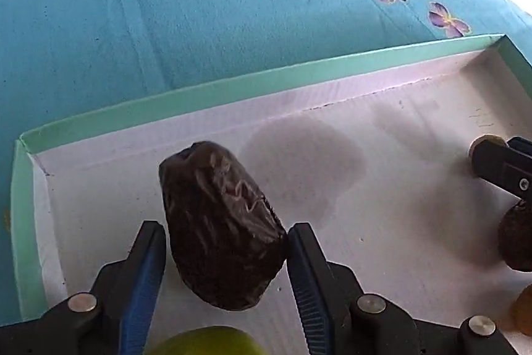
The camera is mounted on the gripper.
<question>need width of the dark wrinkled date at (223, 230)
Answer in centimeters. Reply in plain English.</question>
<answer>Width-wise, the dark wrinkled date at (223, 230) comes in at 3.2 centimeters.</answer>
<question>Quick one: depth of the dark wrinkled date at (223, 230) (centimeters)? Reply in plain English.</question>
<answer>From where the picture was taken, the dark wrinkled date at (223, 230) is about 10.2 centimeters away.</answer>
